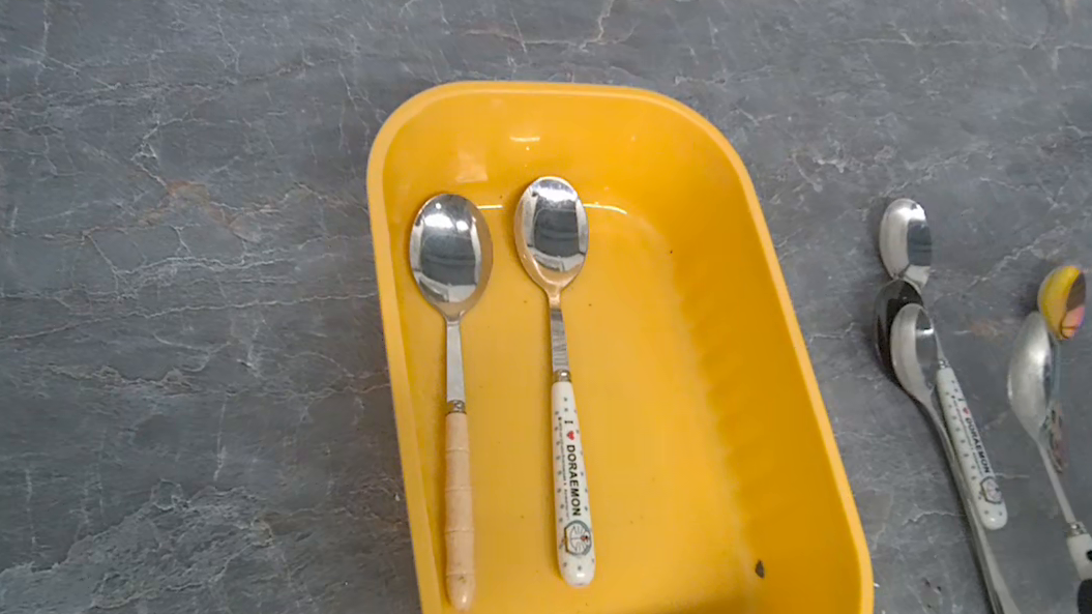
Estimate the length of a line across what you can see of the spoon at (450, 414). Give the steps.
Real span ≈ 16.2 cm
Edge pixels: (450, 194), (450, 602)
Apparent span = 602 − 194 = 408 px
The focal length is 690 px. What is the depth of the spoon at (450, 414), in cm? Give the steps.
Depth = focal length × real span / apparent span = 690 × 16.2 / 408 = 27.4 cm
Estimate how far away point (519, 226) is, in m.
0.324
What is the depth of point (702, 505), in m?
0.318
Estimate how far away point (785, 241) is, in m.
0.392
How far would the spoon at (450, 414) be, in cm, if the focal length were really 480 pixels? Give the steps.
Depth = focal length × real span / apparent span = 480 × 16.2 / 408 = 19.1 cm
